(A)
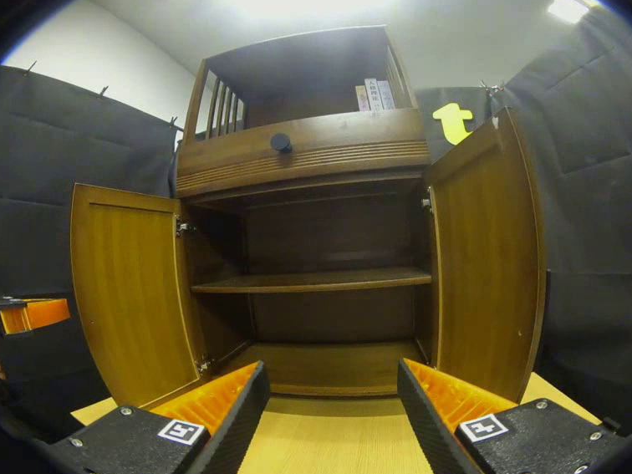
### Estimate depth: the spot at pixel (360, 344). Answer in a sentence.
Looking through the camera, the spot at pixel (360, 344) is about 82.2 centimetres away.

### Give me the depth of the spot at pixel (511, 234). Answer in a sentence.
The distance between the lens and the spot at pixel (511, 234) is 22.6 centimetres.

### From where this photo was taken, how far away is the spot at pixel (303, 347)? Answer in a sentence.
Looking through the camera, the spot at pixel (303, 347) is about 83.9 centimetres away.

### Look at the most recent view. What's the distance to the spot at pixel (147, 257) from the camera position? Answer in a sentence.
The distance between the camera and the spot at pixel (147, 257) comes out to 46.5 centimetres.

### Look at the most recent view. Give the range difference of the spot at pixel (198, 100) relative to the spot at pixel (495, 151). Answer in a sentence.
How much farther the spot at pixel (198, 100) is than the spot at pixel (495, 151) from the camera: 35.3 centimetres.

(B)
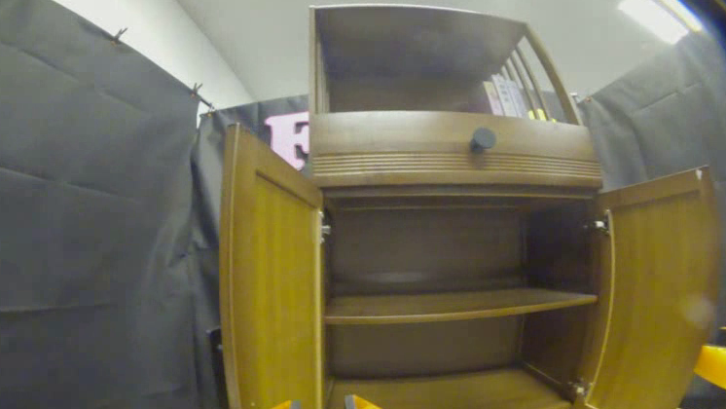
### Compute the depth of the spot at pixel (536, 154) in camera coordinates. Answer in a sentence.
The spot at pixel (536, 154) sits 55.2 centimetres from the camera.

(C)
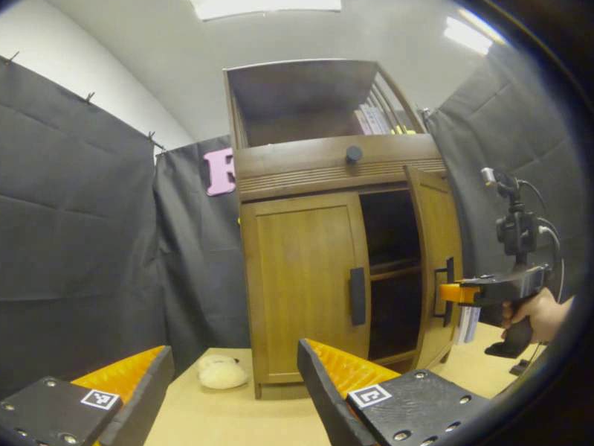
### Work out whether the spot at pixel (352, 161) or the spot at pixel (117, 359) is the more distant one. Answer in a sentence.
Checking the spot at pixel (352, 161) against the spot at pixel (117, 359), the farther from the camera turns out to be the spot at pixel (117, 359).

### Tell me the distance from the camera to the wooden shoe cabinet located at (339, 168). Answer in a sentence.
The photo places the wooden shoe cabinet located at (339, 168) at a depth of 54.5 centimetres.

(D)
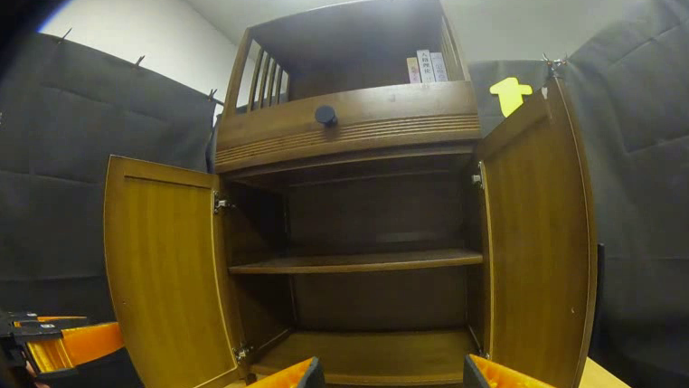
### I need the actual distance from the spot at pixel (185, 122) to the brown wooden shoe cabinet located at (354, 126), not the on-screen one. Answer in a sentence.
The 3D distance between the spot at pixel (185, 122) and the brown wooden shoe cabinet located at (354, 126) comes to 95.7 centimetres.

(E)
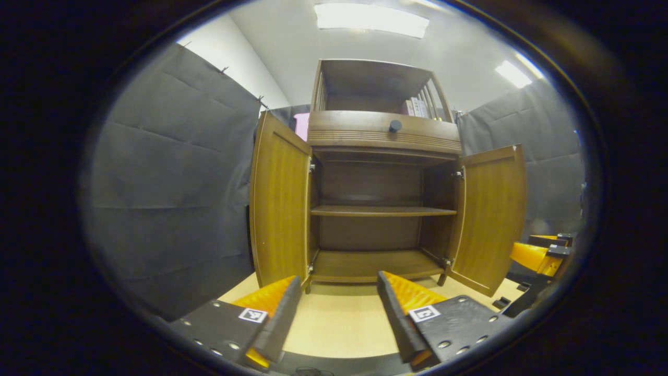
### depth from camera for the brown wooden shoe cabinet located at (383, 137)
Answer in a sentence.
The distance from the camera to the brown wooden shoe cabinet located at (383, 137) is 54.1 centimetres.

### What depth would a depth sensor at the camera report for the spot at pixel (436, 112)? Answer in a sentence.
The spot at pixel (436, 112) appears at a camera distance of 68.4 centimetres.

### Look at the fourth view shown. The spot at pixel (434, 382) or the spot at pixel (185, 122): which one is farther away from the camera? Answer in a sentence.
Of the spot at pixel (434, 382) and the spot at pixel (185, 122), the camera is farther from the spot at pixel (185, 122).

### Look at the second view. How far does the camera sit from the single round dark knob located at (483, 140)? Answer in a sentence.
Seen from the camera, the single round dark knob located at (483, 140) lies at a depth of 52.2 centimetres.

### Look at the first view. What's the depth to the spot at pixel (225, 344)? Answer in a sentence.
The scene depth at the spot at pixel (225, 344) is 70.6 centimetres.

